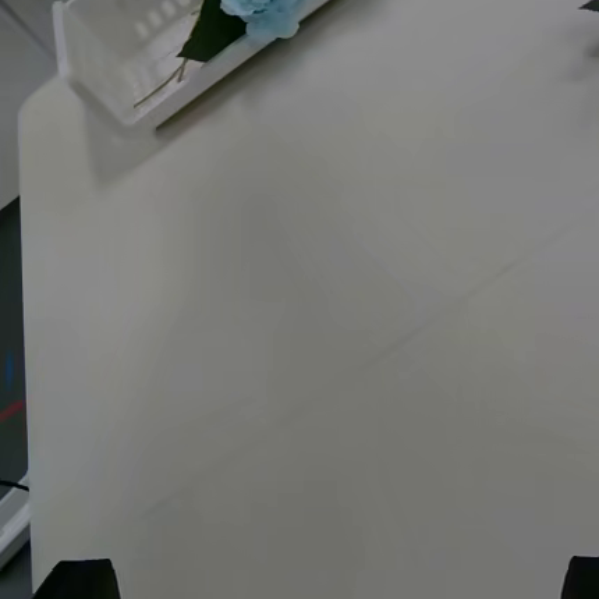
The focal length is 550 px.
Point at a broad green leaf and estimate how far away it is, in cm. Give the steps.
Location: (212, 31)
Endpoints: (197, 22), (235, 40)
Apparent size = √((235 - 197)² + (40 - 22)²) = 42 px
Real size ≈ 4.6 cm
Distance = focal length · real size / apparent size = 550 · 4.6 / 42 = 60.2 cm
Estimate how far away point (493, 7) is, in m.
0.52
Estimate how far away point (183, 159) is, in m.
0.63
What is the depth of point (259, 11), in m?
0.61
